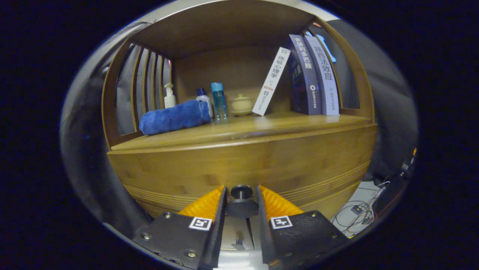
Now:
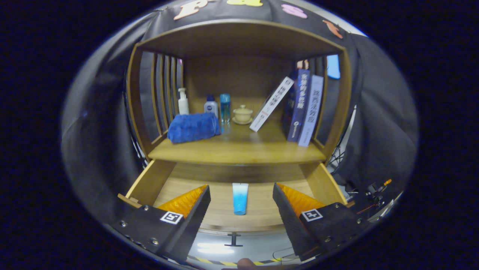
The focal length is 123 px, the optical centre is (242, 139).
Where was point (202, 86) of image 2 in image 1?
[192, 84]
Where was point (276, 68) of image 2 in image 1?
[269, 55]
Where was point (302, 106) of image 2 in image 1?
[310, 66]
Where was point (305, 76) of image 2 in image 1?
[299, 39]
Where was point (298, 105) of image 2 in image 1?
[306, 66]
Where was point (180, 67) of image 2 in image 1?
[168, 67]
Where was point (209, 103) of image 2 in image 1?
[200, 97]
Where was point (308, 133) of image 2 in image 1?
[333, 95]
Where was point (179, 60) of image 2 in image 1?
[168, 60]
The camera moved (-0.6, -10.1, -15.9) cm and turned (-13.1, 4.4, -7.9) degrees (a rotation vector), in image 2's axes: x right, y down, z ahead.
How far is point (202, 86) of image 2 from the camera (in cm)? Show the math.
Match in image 1: (192, 84)
Lens distortion: too large to triangulate
Estimated depth ≈ 50.1 cm
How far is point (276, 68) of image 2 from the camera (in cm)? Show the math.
Match in image 1: (269, 55)
Lens distortion: too large to triangulate
Estimated depth ≈ 46.7 cm
